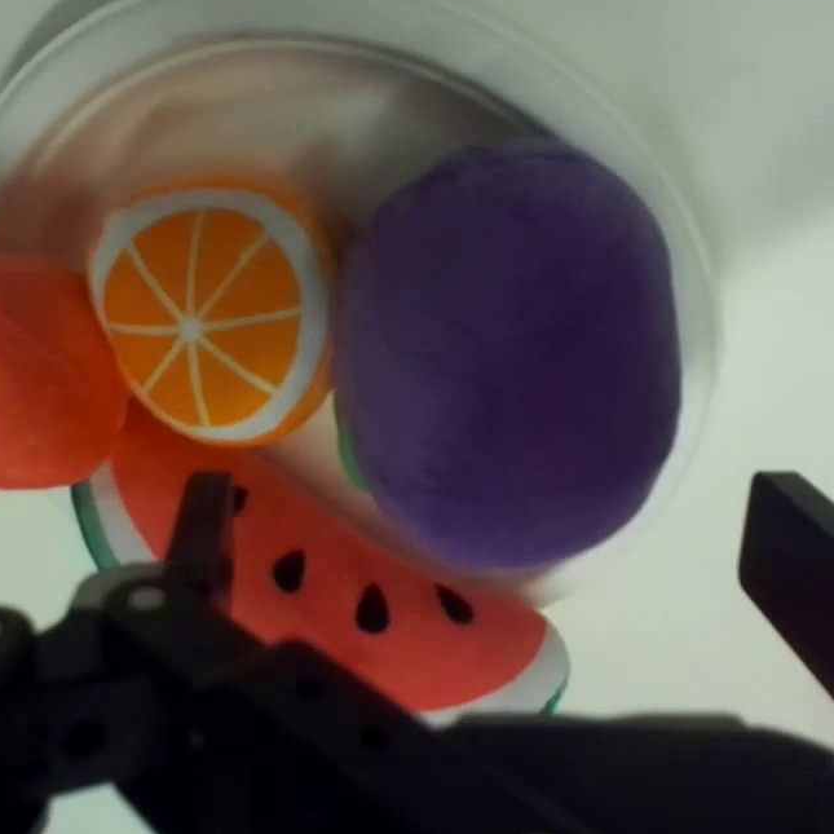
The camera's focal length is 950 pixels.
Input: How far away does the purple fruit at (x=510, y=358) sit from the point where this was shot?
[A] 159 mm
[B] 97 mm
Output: [A]
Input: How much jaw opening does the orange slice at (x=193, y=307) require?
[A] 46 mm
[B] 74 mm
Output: [A]
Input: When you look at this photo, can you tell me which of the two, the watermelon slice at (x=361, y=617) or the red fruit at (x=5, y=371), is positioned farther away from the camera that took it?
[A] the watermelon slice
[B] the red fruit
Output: [A]
